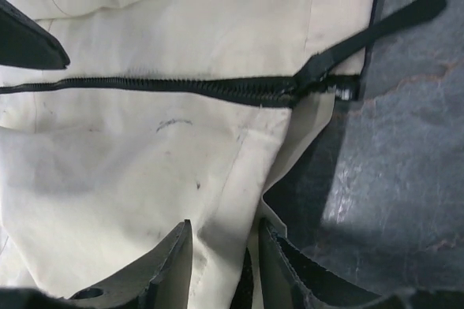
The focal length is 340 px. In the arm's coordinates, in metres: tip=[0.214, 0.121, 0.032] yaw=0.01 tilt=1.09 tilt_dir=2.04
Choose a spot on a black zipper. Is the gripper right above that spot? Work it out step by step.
Black zipper: at (263, 91)
Spot straight below the gripper: (225, 228)
Gap right in the image ≈ 0.011 m
Gap up in the image ≈ 0.062 m
Image right, in the arm's axes = (cos(yaw), sin(yaw)) = (cos(0.01), sin(0.01)) = (1.000, 0.010)
Image up, in the arm's axes = (-sin(yaw), cos(yaw)) = (-0.010, 1.000)
Move = gap right × image right + gap up × image up = 0.011 × (1.000, 0.010) + 0.062 × (-0.010, 1.000) = (0.010, 0.062) m
Target = tip + move = (0.214, 0.121) + (0.010, 0.062) = (0.224, 0.183) m
Length of the move = √(0.010² + 0.062²) = 0.063 m
Lined up (within 0.02 m)? 0.063 ≥ 0.02, so no
